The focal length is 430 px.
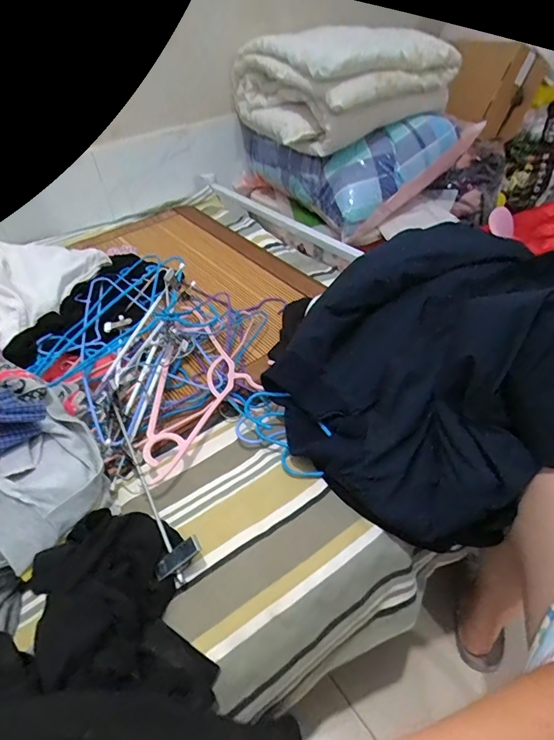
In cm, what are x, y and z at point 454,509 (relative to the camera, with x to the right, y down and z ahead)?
(21.1, 16.5, 51.0)

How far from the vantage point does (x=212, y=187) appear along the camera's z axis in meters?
1.448

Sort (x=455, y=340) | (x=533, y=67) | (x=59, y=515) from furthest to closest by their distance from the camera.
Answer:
(x=533, y=67) → (x=455, y=340) → (x=59, y=515)

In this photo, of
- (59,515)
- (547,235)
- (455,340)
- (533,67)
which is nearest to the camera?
(59,515)

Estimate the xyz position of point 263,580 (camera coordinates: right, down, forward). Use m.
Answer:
(-0.018, 0.289, 0.588)

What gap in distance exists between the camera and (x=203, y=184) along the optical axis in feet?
4.964

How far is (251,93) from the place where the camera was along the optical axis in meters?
1.387

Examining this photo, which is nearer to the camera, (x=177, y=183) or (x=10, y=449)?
(x=10, y=449)

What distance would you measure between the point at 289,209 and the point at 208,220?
1.146 feet

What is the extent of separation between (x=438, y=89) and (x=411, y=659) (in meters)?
1.498

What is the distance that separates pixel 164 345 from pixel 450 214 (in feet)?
3.821

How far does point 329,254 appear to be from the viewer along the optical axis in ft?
3.593

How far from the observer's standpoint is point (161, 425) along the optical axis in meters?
0.690

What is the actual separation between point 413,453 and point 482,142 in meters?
1.488

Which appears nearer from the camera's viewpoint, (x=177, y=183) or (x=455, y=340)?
(x=455, y=340)

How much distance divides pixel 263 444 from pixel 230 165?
4.305 ft

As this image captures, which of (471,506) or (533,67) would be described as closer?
(471,506)

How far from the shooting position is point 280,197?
61.29 inches

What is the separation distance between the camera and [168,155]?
144.0 centimetres

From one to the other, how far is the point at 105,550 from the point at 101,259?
721 millimetres

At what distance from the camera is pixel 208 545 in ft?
1.835

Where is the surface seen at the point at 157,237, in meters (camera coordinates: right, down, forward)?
(-0.354, -0.392, 1.267)

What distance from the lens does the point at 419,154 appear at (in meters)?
1.334
